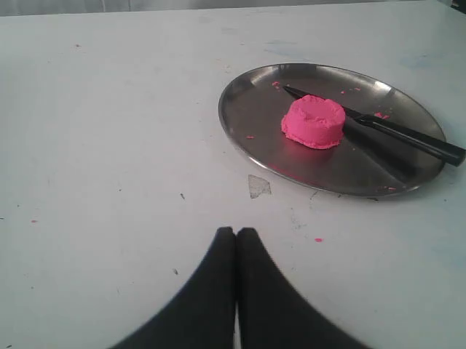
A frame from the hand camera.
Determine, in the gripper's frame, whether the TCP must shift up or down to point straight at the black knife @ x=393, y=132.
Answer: down
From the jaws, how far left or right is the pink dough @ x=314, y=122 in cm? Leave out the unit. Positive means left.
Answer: -8
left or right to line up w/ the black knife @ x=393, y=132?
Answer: right
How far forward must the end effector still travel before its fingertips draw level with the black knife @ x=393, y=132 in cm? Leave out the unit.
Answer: 27
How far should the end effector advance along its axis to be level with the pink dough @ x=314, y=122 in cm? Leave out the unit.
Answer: 25
